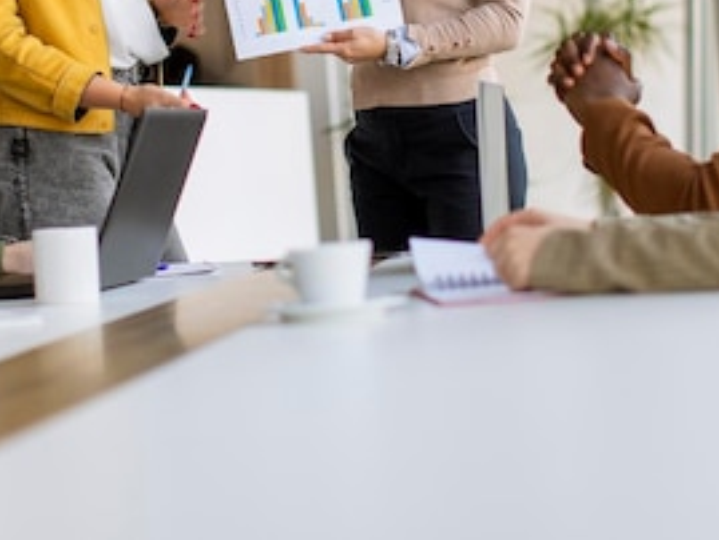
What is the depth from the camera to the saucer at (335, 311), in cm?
205.9
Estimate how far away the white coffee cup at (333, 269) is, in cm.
207.0
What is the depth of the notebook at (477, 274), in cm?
224.4
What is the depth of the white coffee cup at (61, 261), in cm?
259.6
